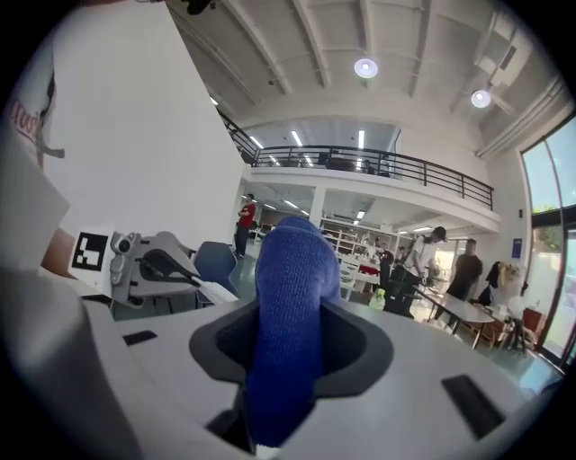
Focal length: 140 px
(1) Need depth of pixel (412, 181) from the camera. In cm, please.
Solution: 271.3 cm
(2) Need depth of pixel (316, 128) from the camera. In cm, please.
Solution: 481.3 cm
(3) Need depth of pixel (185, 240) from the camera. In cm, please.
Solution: 148.4 cm
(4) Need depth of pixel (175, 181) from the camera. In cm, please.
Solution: 119.5 cm
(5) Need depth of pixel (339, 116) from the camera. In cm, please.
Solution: 341.9 cm
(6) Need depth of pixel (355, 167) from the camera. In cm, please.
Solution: 345.5 cm
